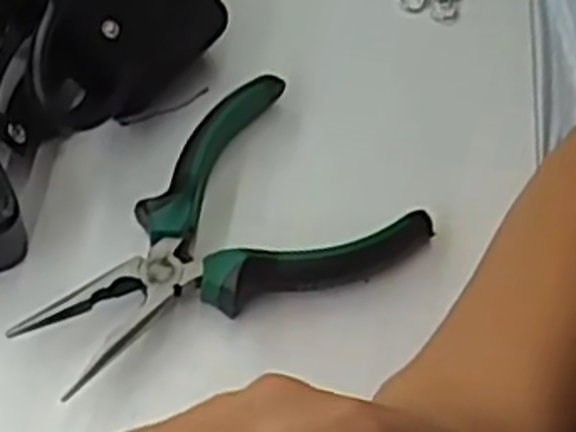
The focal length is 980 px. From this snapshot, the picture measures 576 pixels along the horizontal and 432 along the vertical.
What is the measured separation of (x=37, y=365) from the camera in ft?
1.138

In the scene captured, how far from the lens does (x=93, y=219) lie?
0.380 metres

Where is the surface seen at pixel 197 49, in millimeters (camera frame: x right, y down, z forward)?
(-38, -68, 407)

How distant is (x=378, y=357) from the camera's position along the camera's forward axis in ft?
1.230

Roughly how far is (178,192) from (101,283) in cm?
4.6

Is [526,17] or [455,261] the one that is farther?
[526,17]

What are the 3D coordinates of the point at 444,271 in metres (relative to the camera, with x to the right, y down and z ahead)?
(0.060, 0.022, 0.389)

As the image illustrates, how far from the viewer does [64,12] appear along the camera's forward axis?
0.371m

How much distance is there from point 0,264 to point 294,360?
117 mm

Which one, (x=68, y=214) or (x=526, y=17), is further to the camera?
(x=526, y=17)

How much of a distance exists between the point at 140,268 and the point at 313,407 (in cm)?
16.0

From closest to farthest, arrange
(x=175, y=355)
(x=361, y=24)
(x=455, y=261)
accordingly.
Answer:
1. (x=175, y=355)
2. (x=455, y=261)
3. (x=361, y=24)

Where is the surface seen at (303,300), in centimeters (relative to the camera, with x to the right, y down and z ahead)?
(0.5, 3.2, 37.3)

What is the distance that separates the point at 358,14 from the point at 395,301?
14.8 centimetres

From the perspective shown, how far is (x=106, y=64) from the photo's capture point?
0.382 m

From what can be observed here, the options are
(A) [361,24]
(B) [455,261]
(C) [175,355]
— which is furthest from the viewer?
(A) [361,24]

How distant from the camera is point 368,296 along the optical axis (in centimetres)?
38.1

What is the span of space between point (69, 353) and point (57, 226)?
0.056 m

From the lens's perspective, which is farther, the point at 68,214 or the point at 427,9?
the point at 427,9

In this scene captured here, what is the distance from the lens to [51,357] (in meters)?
0.349

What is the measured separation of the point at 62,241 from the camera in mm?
375

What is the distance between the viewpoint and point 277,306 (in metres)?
0.370
